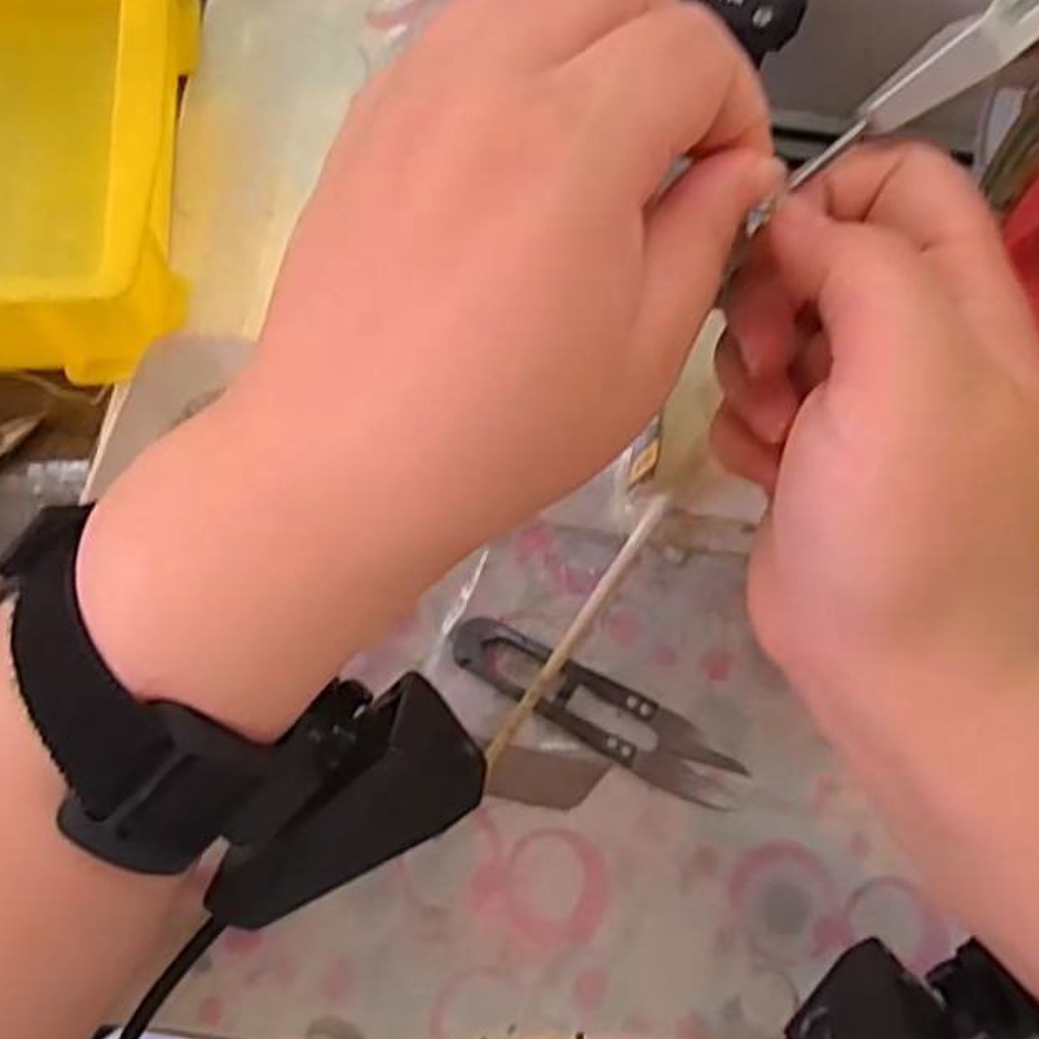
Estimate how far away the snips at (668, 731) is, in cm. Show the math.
Edges: (456, 627), (744, 778)
True span ≈ 10.7 cm
Span in pixels = sqrt((744 - 456)^2 + (778 - 627)^2) = 325 px
Focal length ≈ 960 px
Depth = focal length * true span / span in pixels = 960 * 10.7 / 325 = 31.6 cm
